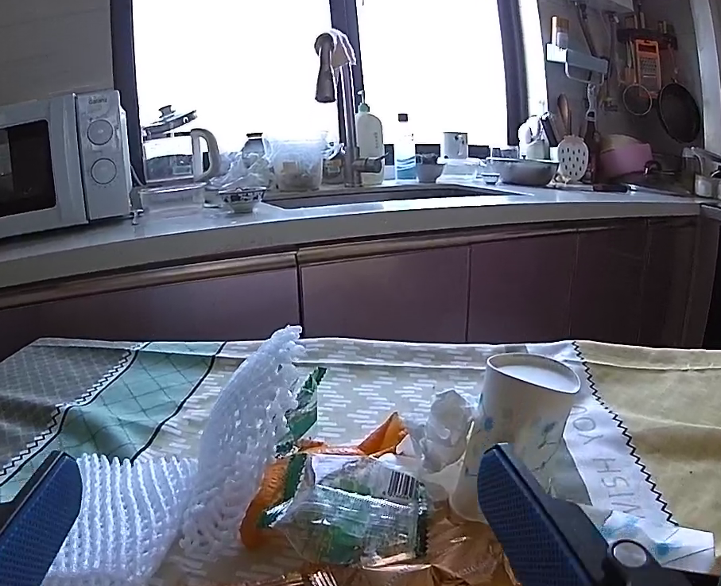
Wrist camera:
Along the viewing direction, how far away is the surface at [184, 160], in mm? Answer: roughly 1124 mm
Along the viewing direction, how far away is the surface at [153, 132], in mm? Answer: roughly 1074 mm
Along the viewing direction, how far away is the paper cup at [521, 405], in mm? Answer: roughly 229 mm
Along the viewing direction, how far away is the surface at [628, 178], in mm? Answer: roughly 1633 mm
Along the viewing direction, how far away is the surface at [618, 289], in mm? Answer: roughly 1196 mm
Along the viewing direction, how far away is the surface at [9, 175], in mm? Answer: roughly 703 mm
